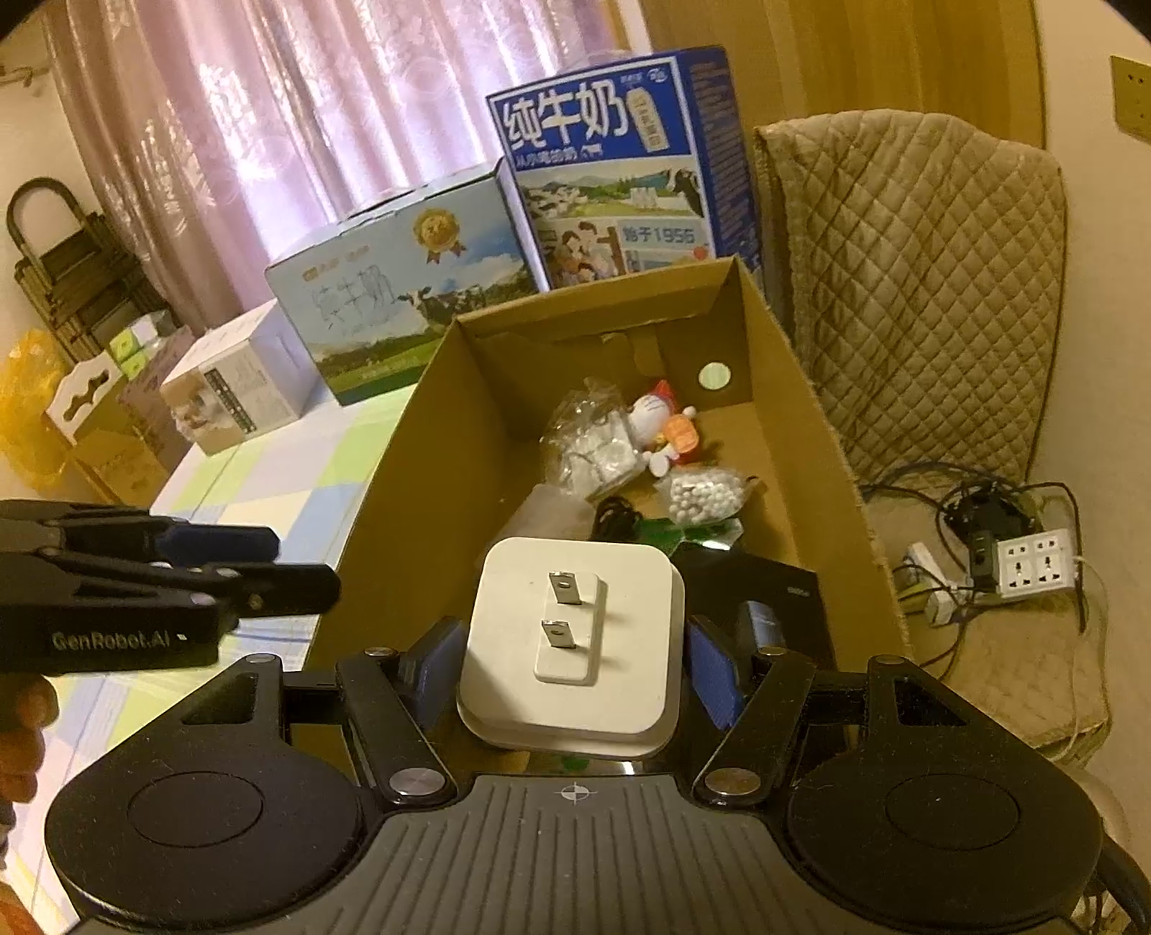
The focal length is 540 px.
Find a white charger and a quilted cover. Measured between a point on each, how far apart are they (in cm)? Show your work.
White charger: at (573, 660), depth ≈ 12.0 cm
Quilted cover: at (917, 231), depth ≈ 45.1 cm
Difference across the image ≈ 50.0 cm
Depth difference = 45.1 − 12.0 = 33.1 cm
Distance = √(difference across the image² + depth difference²) = √(50.0² + 33.1²) = 60.0 cm
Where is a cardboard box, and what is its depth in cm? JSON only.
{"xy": [629, 157], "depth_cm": 40.3}
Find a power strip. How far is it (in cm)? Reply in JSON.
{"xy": [1036, 563], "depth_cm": 47.0}
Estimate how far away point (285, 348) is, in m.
0.626
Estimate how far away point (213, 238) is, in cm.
134.4
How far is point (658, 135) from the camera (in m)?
0.371
